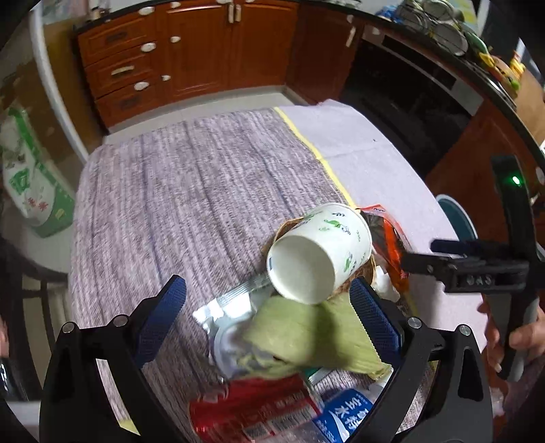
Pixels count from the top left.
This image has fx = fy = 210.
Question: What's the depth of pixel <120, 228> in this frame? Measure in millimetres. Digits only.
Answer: 208

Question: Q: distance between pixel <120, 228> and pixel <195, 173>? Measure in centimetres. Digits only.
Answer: 11.9

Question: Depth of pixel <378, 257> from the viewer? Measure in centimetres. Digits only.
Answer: 19.4

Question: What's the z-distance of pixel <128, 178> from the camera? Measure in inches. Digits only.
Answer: 9.7

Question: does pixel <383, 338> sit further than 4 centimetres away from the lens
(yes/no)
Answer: Yes.

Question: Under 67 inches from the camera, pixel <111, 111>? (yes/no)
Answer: Yes.

